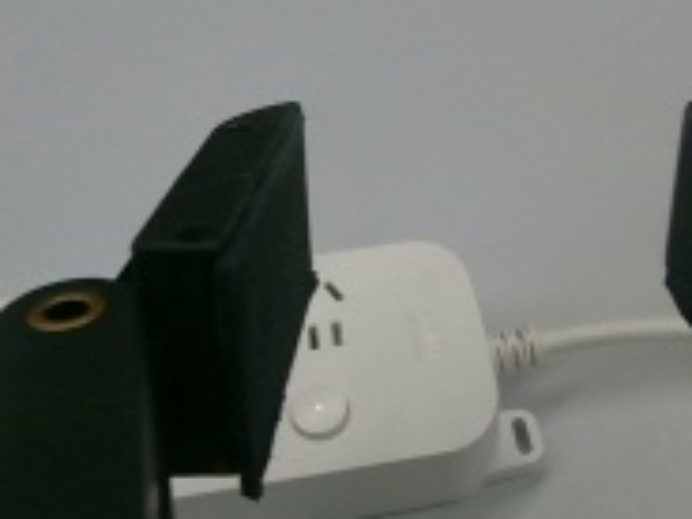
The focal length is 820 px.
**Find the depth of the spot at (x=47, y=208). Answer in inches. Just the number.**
12.3

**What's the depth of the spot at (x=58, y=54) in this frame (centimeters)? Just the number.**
36.9

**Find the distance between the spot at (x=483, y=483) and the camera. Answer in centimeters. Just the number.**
22.6

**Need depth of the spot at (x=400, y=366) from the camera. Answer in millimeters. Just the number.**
219

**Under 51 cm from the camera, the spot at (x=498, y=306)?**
yes

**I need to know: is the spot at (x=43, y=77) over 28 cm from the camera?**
yes

